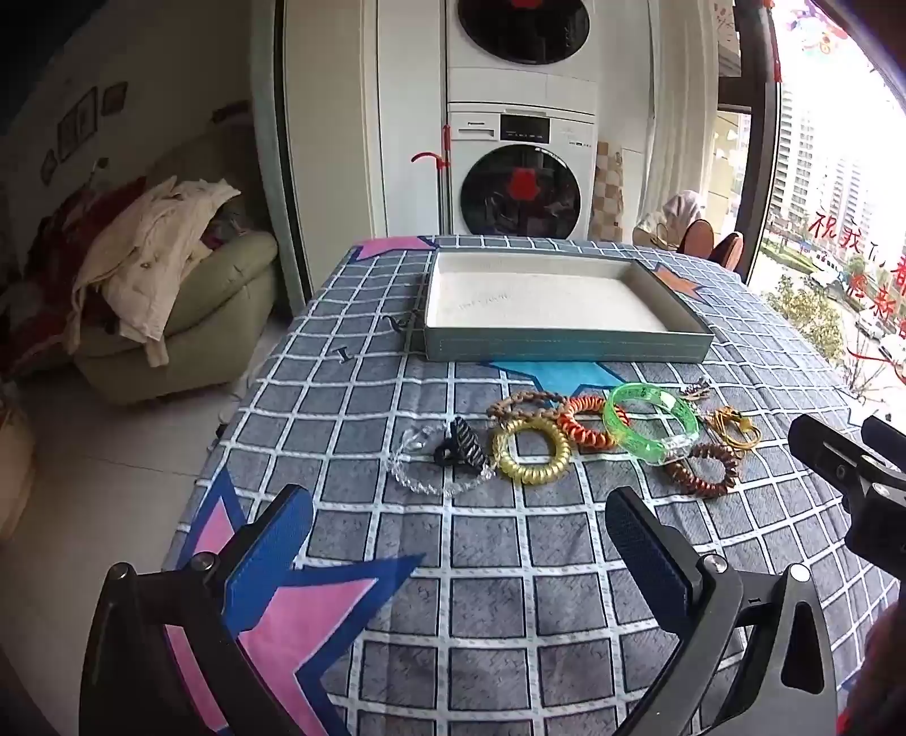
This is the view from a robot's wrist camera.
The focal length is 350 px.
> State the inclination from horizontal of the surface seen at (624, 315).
1°
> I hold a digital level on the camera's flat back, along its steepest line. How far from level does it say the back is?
53°
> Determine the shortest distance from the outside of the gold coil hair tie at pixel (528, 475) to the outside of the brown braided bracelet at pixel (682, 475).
2.7 inches
